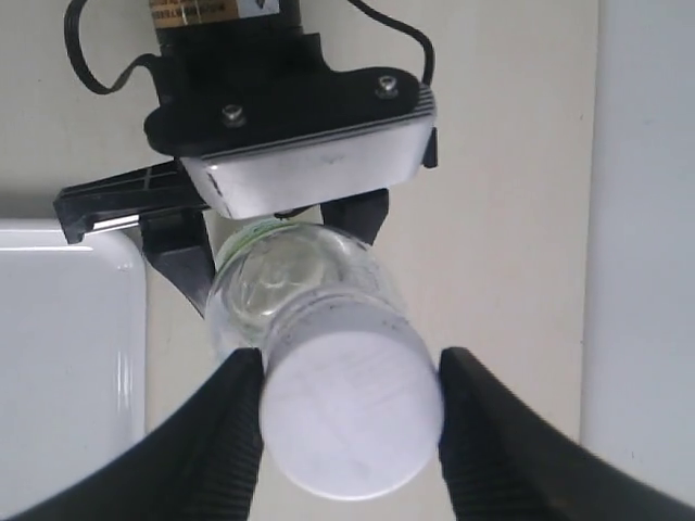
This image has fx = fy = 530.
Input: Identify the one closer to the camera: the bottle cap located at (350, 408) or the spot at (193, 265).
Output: The bottle cap located at (350, 408).
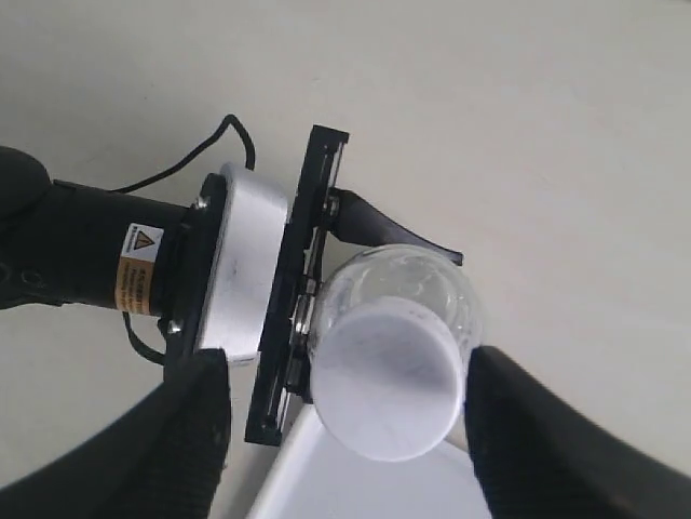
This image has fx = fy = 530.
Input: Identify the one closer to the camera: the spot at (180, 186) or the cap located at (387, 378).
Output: The cap located at (387, 378).
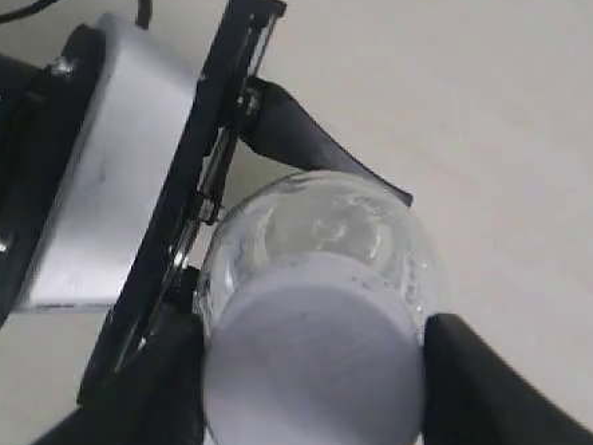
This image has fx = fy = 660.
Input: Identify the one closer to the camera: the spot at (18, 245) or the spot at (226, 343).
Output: The spot at (226, 343).
